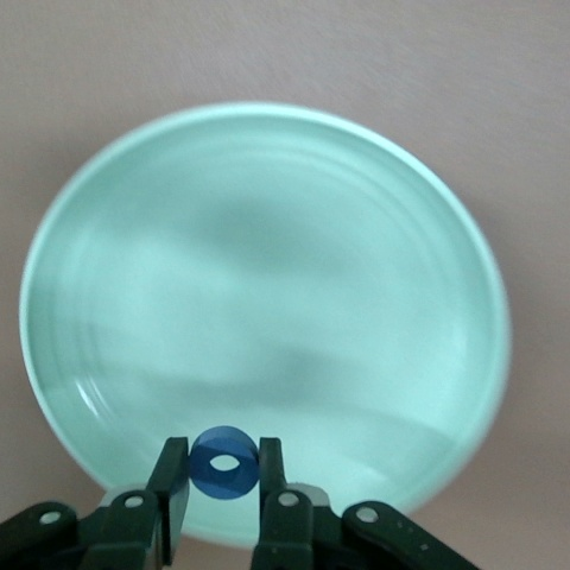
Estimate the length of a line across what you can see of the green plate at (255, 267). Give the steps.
True size ≈ 18.9 cm
Opposite edges: (24, 278), (508, 328)
Size in the image = √((508 - 24)² + (328 - 278)²) = 487 px
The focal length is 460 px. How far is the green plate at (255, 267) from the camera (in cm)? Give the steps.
Distance from the camera = focal length × true size / size in the image = 460 × 18.9 / 487 = 17.9 cm
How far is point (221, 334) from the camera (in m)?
0.206
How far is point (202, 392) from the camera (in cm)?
21.6
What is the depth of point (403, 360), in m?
0.202
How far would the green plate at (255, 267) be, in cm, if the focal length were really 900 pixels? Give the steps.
Distance from the camera = focal length × true size / size in the image = 900 × 18.9 / 487 = 34.9 cm
